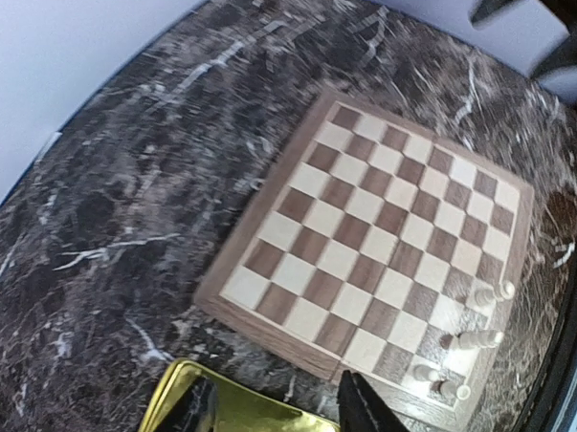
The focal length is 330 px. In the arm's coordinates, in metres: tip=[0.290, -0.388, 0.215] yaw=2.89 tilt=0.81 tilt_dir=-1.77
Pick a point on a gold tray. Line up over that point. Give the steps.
Gold tray: pixel (246, 413)
Going straight down, the gripper lands at: (289, 361)
Error right in the picture ≈ -0.040 m
Error up in the picture ≈ -0.052 m
Picture right, in the arm's axes = (cos(yaw), sin(yaw)) = (cos(2.89), sin(2.89)) = (-0.969, 0.249)
Picture up, in the arm's axes = (-sin(yaw), cos(yaw)) = (-0.249, -0.969)
Move = error right × picture right + error up × picture up = -0.040 × (-0.969, 0.249) + (-0.052) × (-0.249, -0.969) = (0.052, 0.040) m
New position = tip + move = (0.290, -0.388) + (0.052, 0.040) = (0.342, -0.348) m
Length of the move = √(0.052² + 0.040²) = 0.066 m
Already lined up (within 0.02 m)? 0.066 ≥ 0.02, so no
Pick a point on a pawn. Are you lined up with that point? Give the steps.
Pawn: pixel (503, 291)
Going straight down, the gripper lands at: (289, 361)
Error right in the picture ≈ 0.184 m
Error up in the picture ≈ 0.039 m
Picture right, in the arm's axes = (cos(yaw), sin(yaw)) = (cos(2.89), sin(2.89)) = (-0.969, 0.249)
Picture up, in the arm's axes = (-sin(yaw), cos(yaw)) = (-0.249, -0.969)
Move = error right × picture right + error up × picture up = 0.184 × (-0.969, 0.249) + 0.039 × (-0.249, -0.969) = (-0.188, 0.008) m
New position = tip + move = (0.290, -0.388) + (-0.188, 0.008) = (0.102, -0.380) m
Length of the move = √((-0.188)² + 0.008²) = 0.188 m
Lined up (within 0.02 m)? 0.188 ≥ 0.02, so no
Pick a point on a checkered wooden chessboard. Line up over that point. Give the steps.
Checkered wooden chessboard: pixel (352, 265)
Going straight down, the gripper lands at: (289, 361)
Error right in the picture ≈ 0.059 m
Error up in the picture ≈ 0.083 m
Picture right, in the arm's axes = (cos(yaw), sin(yaw)) = (cos(2.89), sin(2.89)) = (-0.969, 0.249)
Picture up, in the arm's axes = (-sin(yaw), cos(yaw)) = (-0.249, -0.969)
Move = error right × picture right + error up × picture up = 0.059 × (-0.969, 0.249) + 0.083 × (-0.249, -0.969) = (-0.078, -0.066) m
New position = tip + move = (0.290, -0.388) + (-0.078, -0.066) = (0.212, -0.454) m
Length of the move = √((-0.078)² + (-0.066)²) = 0.102 m
Already lined up (within 0.02 m)? 0.102 ≥ 0.02, so no
